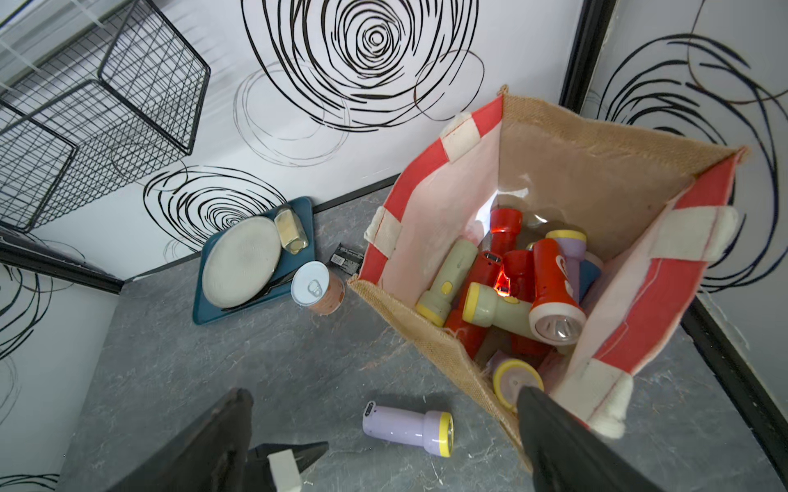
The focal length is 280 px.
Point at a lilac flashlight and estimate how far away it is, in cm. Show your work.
Location: (390, 424)
Edges: (362, 422), (453, 435)
Span in pixels = sqrt((453 - 362)^2 + (435 - 422)^2) = 92 px
Physical span: about 12.2 cm
Depth = focal length * physical span / span in pixels = 280 * 12.2 / 92 = 37.1 cm
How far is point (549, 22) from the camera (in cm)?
41.8
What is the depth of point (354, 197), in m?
0.632
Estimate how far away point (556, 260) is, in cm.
30.9
